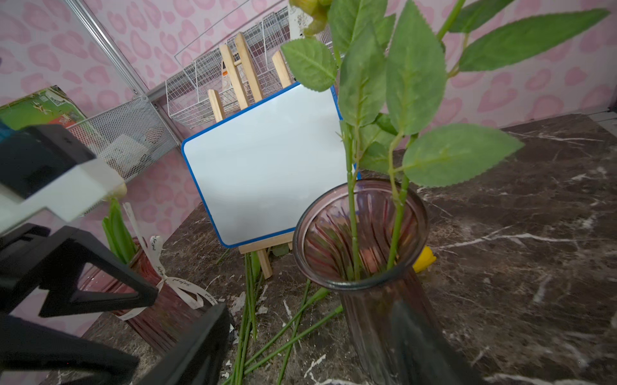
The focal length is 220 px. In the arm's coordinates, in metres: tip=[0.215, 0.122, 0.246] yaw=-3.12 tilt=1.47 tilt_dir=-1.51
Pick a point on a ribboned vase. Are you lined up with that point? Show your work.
Ribboned vase: at (160, 309)
Where the gripper would land if it went straight down: below the picture
Offset right in the picture ≈ -0.256 m
Offset up in the picture ≈ 0.113 m
Picture right, in the arm's axes = (cos(yaw), sin(yaw)) = (cos(-3.12), sin(-3.12)) = (-1.000, -0.022)
Picture up, in the arm's axes = (-sin(yaw), cos(yaw)) = (0.022, -1.000)
Move = offset right * picture right + offset up * picture up = -0.256 * (-1.000, -0.022) + 0.113 * (0.022, -1.000) = (0.258, -0.107) m
Target = tip + move = (0.215, 0.122) + (0.258, -0.107) = (0.473, 0.015) m
Length of the move = sqrt(0.258^2 + (-0.107)^2) = 0.279 m
Lined up (within 0.02 m)? 0.279 >= 0.02, so no
